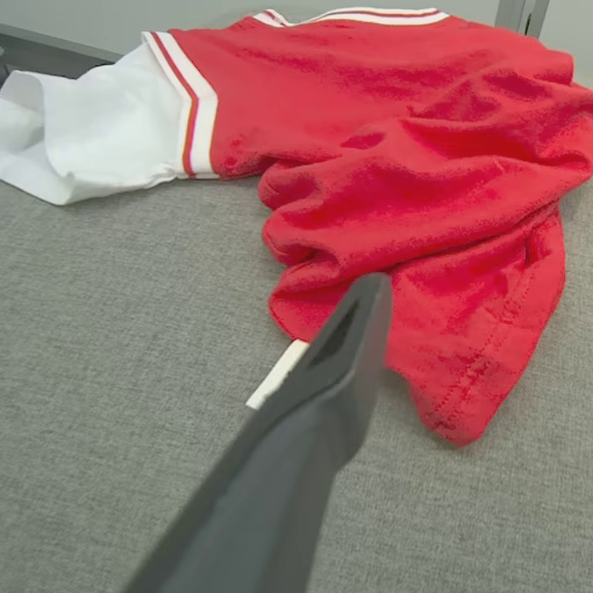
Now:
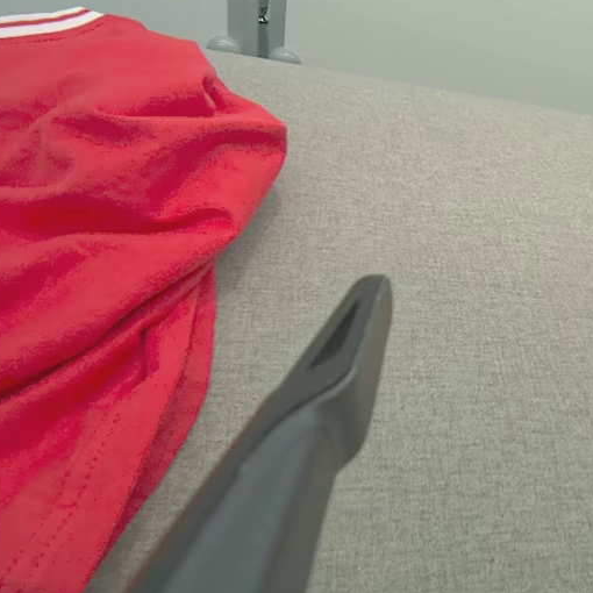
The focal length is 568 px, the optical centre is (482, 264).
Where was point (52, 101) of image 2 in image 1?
[464, 67]
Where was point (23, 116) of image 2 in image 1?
[439, 76]
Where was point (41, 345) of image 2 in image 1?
[483, 221]
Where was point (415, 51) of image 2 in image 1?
out of view
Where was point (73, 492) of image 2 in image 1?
[512, 314]
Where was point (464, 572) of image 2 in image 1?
out of view
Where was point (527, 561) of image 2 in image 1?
out of view
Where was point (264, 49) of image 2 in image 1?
hidden
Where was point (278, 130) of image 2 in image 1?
out of view
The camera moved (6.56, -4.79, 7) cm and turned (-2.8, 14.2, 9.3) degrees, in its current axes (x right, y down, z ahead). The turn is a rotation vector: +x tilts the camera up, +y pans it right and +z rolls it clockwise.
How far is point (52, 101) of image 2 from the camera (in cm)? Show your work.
Match in image 1: (464, 67)
Lens distortion: too large to triangulate
Depth by eye ~ 21.9 cm
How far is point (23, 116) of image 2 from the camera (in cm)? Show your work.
Match in image 1: (439, 76)
Lens distortion: too large to triangulate
Depth by eye ~ 22.0 cm
